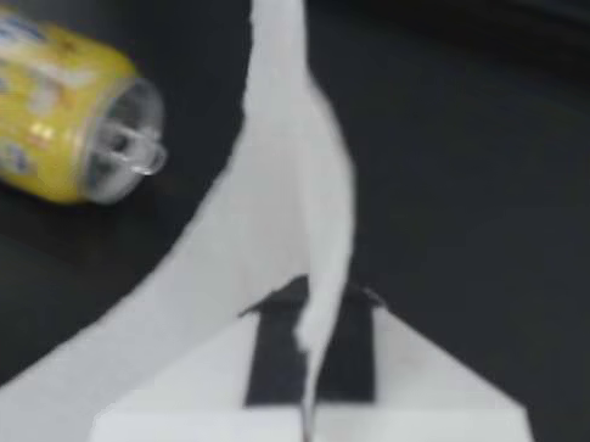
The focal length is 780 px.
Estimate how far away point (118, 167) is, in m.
0.317
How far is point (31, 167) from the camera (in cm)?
29.4
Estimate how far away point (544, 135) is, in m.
0.351
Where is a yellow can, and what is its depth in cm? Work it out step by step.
Pixel: (38, 98)
Endpoints: (3, 182), (62, 29)
Span in the image = sqrt((62 - 3)**2 + (182 - 29)**2) = 164 px
True span ~ 6.5 cm
Depth = focal length * true span / span in the image = 780 * 6.5 / 164 = 30.9 cm
